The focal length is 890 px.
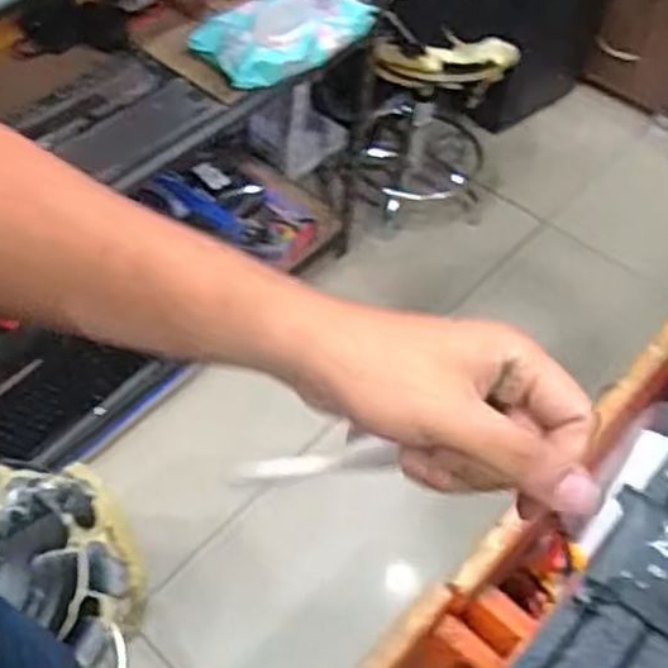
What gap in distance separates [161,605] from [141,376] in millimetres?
383

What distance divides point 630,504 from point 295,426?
2.953 ft

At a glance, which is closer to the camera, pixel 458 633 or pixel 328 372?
pixel 328 372

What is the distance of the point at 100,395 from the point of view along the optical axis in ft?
5.096

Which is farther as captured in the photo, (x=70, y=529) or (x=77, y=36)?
(x=77, y=36)

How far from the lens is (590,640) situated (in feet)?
2.221

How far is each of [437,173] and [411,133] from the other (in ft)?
0.374

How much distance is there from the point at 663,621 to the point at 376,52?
122.3 cm

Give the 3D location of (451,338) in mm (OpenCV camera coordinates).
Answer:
(46, 1, 375)

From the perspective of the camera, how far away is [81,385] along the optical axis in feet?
5.082

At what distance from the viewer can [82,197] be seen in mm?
384

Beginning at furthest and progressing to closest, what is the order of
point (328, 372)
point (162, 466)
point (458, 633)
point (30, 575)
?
point (162, 466)
point (30, 575)
point (458, 633)
point (328, 372)

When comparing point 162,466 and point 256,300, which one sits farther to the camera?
point 162,466

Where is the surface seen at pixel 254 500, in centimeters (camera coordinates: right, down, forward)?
(-14.7, 29.1, 161.2)

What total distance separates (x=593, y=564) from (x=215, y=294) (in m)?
0.445

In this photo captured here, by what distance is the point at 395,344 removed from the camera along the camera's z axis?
36.9 centimetres

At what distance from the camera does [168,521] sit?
160.3 cm

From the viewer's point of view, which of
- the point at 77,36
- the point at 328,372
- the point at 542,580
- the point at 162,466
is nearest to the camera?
the point at 328,372

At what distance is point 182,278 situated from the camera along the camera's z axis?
387mm

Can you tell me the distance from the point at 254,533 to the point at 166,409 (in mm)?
267

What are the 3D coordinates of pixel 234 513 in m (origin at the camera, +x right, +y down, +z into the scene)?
(-0.182, 0.313, 1.607)

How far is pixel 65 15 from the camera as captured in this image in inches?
52.47

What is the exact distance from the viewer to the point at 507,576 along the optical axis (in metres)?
0.846
